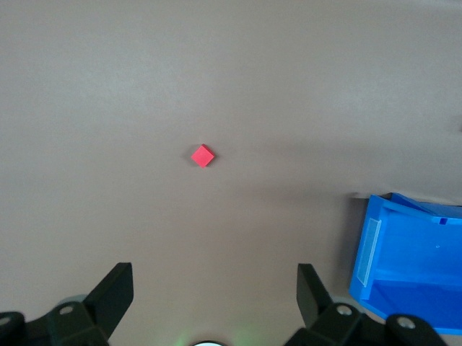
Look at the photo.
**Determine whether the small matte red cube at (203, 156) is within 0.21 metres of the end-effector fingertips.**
No

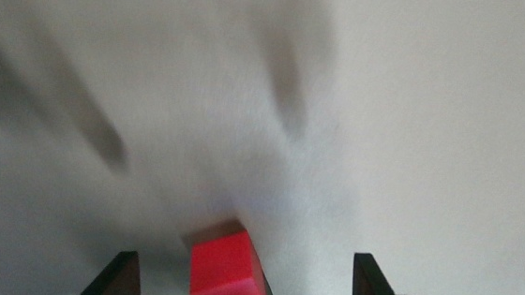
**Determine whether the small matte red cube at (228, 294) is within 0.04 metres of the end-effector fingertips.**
Yes

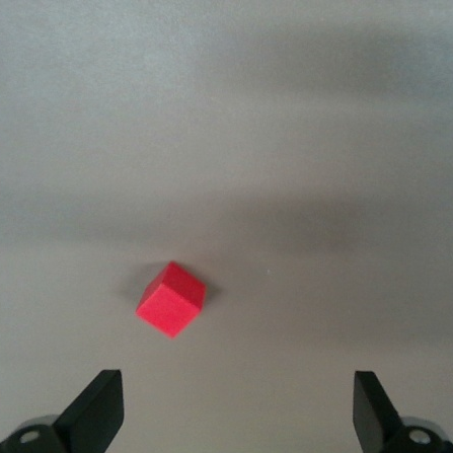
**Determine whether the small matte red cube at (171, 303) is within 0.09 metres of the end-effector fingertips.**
No

